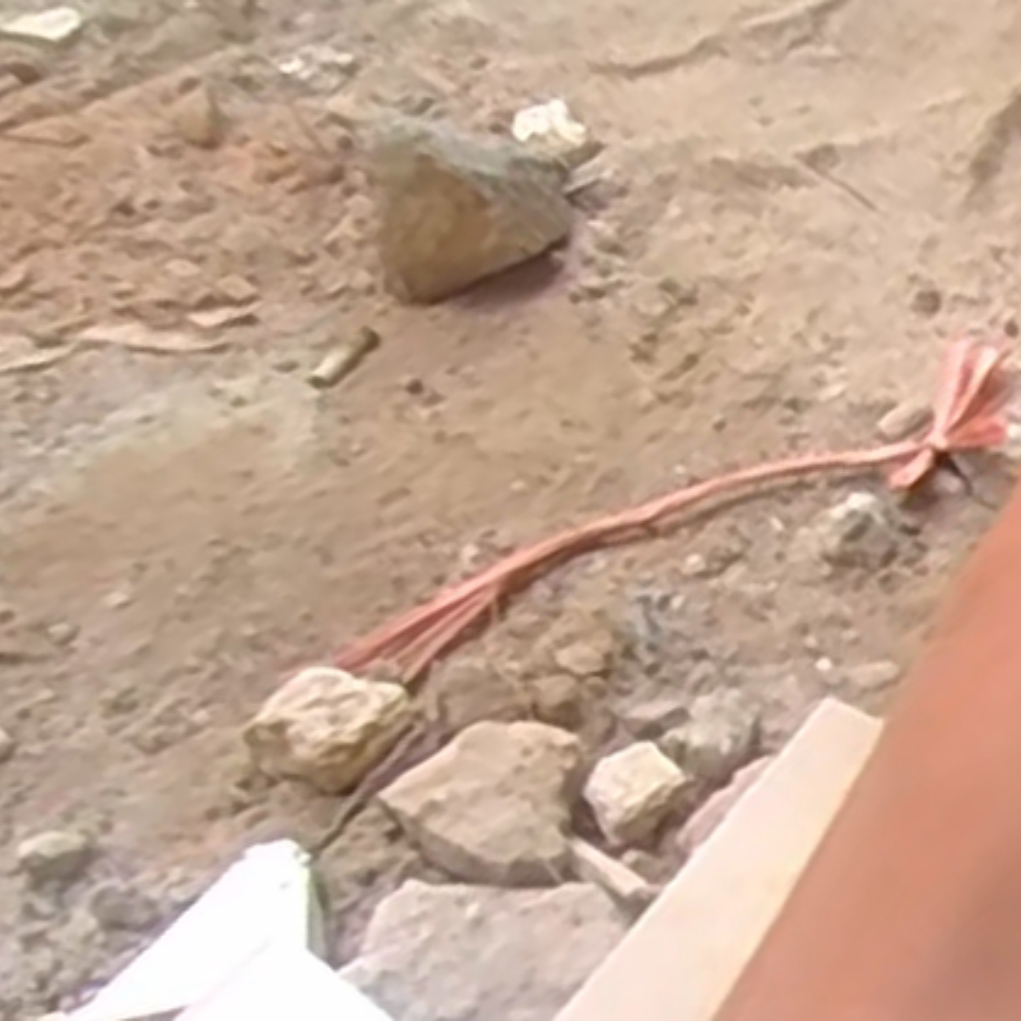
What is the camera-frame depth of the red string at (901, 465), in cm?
51.9
